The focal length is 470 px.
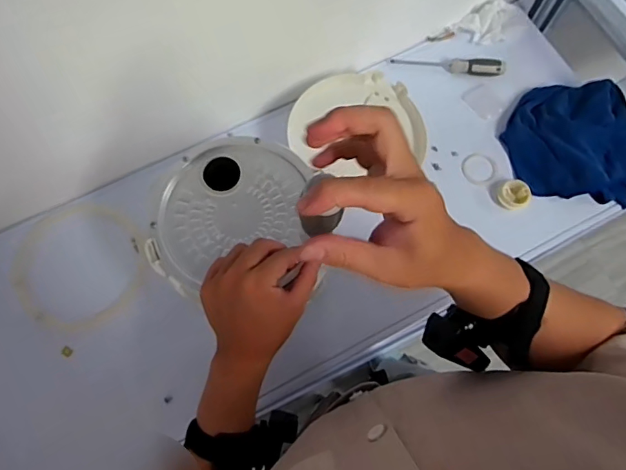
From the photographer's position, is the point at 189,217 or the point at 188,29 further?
the point at 188,29

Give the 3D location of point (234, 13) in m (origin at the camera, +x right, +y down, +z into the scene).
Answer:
(-0.124, -0.350, 0.746)

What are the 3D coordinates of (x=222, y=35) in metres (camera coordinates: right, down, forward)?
(-0.144, -0.318, 0.755)

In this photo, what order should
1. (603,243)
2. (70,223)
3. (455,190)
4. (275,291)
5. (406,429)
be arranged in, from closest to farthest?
(406,429), (275,291), (70,223), (455,190), (603,243)

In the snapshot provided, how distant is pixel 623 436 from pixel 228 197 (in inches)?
16.21

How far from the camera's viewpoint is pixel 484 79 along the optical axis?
31.90 inches

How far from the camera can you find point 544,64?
0.83 m

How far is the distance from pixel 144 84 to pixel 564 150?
655 millimetres

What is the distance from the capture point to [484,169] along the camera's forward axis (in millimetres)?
757

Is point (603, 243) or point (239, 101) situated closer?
point (239, 101)

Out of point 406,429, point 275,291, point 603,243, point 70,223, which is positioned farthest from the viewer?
point 603,243

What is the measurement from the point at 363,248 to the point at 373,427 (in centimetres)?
16.6

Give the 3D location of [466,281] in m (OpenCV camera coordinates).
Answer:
(0.113, 0.034, 0.347)

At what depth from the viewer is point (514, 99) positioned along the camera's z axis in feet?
2.58

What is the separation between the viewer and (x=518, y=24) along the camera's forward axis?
0.83 meters

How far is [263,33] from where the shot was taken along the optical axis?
0.77 metres

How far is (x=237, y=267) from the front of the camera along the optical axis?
45.6 centimetres

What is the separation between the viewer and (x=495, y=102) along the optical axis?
0.80m

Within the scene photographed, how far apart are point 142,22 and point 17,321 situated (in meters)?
0.54

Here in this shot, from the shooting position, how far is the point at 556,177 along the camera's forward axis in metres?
0.73

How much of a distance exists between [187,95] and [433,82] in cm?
40.7

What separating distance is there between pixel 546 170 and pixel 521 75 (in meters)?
0.20

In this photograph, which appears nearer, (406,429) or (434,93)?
(406,429)
